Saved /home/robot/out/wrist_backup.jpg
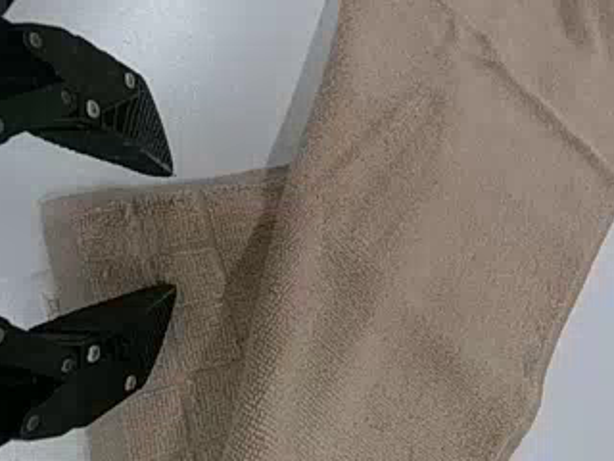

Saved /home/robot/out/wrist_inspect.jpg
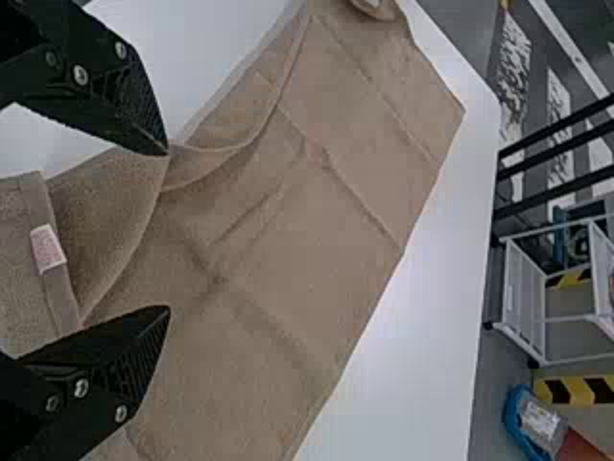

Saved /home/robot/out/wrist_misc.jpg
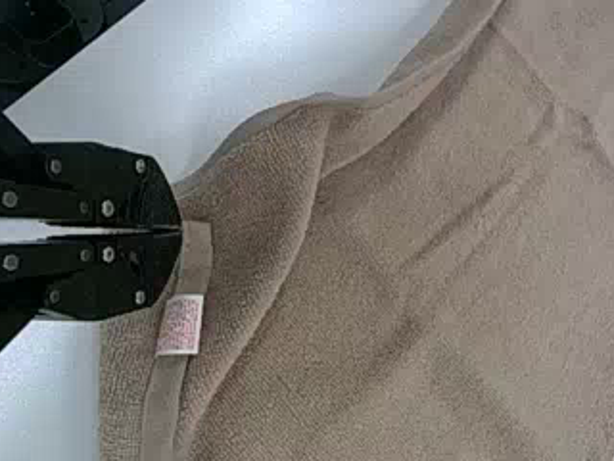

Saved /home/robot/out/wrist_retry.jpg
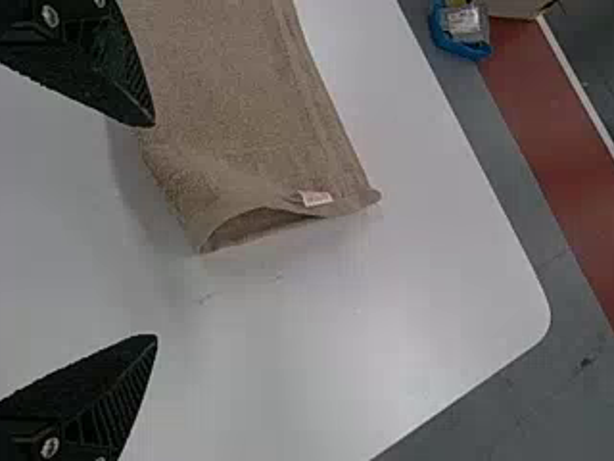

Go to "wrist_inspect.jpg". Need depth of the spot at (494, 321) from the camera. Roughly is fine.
It's 1966 millimeters away.
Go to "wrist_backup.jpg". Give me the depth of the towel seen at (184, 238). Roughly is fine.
207 millimeters, roughly.
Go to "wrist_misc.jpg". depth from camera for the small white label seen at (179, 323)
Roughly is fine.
Roughly 195 millimeters.
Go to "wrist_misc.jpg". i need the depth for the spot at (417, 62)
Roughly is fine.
It's 273 millimeters away.
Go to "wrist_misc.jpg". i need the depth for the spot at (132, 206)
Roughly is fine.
The depth is 165 millimeters.
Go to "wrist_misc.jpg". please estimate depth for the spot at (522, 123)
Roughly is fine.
Roughly 292 millimeters from the viewpoint.
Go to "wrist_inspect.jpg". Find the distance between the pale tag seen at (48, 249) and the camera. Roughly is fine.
298 millimeters.
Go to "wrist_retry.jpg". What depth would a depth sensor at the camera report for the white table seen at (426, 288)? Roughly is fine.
It's 349 millimeters away.
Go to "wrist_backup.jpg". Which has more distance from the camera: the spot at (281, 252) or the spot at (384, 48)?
The spot at (384, 48) sits farther back.
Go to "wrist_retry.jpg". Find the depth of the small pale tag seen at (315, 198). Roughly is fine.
Maybe 318 millimeters.
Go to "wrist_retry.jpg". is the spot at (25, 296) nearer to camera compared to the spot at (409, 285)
Yes
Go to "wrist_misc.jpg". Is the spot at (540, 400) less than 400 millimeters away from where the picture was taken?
Yes
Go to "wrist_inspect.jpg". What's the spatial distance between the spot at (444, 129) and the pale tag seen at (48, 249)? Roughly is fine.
Roughly 608 millimeters.
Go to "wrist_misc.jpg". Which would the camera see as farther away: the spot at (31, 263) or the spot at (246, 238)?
That's the spot at (246, 238).
